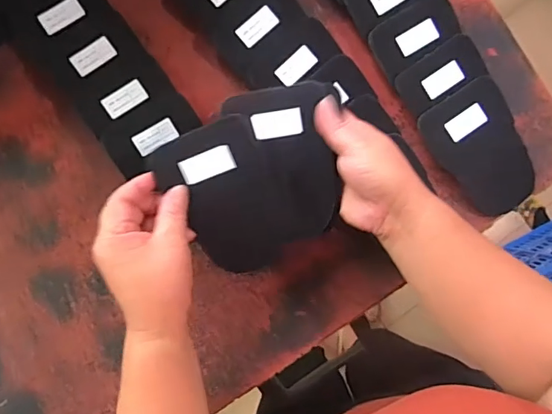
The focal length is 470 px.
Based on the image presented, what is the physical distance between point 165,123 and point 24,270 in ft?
0.67

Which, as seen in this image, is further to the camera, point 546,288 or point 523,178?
point 523,178

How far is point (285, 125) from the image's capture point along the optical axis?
397 mm

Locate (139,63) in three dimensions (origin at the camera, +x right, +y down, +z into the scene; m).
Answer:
(-0.132, -0.140, 0.463)

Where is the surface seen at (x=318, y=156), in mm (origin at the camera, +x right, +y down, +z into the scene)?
(37, -44, 398)

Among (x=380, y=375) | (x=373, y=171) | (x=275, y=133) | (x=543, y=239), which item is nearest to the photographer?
(x=373, y=171)

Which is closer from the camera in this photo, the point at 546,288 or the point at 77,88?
the point at 546,288

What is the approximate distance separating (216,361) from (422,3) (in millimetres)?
417

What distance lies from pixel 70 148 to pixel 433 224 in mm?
357

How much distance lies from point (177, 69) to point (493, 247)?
1.134ft

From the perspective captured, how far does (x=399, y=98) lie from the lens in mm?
467

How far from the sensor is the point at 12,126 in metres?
0.48

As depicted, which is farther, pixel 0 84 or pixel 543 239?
pixel 543 239

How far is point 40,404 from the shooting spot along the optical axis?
0.48m

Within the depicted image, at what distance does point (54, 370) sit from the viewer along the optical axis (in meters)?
0.48

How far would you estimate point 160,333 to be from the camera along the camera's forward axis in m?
0.37

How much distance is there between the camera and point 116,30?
0.46m

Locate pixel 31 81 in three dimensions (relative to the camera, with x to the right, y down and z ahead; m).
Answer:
(-0.241, -0.124, 0.475)

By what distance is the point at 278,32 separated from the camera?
1.515ft

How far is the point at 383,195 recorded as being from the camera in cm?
36.2

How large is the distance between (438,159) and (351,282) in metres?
0.16

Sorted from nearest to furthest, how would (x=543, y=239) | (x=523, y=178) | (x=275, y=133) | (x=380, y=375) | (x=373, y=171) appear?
1. (x=373, y=171)
2. (x=275, y=133)
3. (x=523, y=178)
4. (x=380, y=375)
5. (x=543, y=239)

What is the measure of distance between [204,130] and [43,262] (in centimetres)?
22.3
